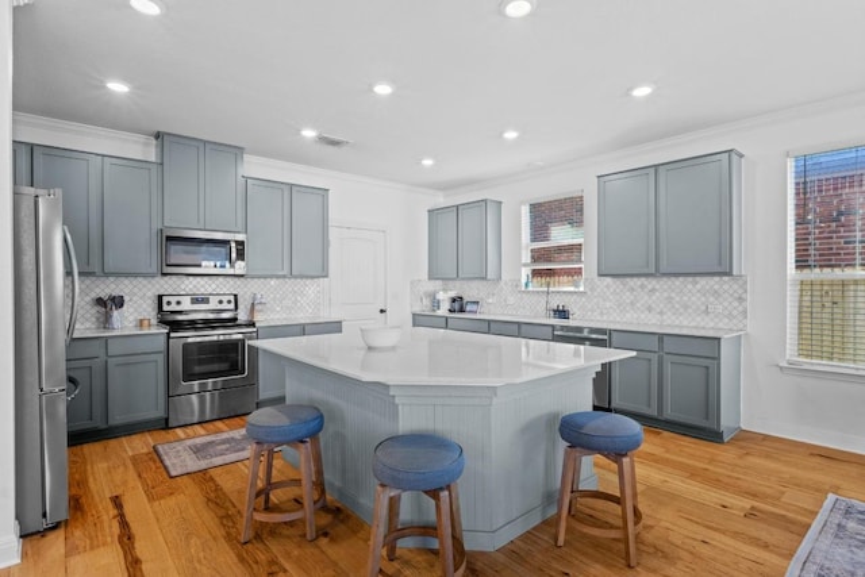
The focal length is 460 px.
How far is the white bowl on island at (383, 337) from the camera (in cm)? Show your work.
Opposite edges: (361, 335), (401, 335)
Actual size: about 25.0 cm
Size in the image = 401 - 361 = 40 px
Depth = focal length * actual size / size in the image = 460 * 25.0 / 40 = 287.5 cm
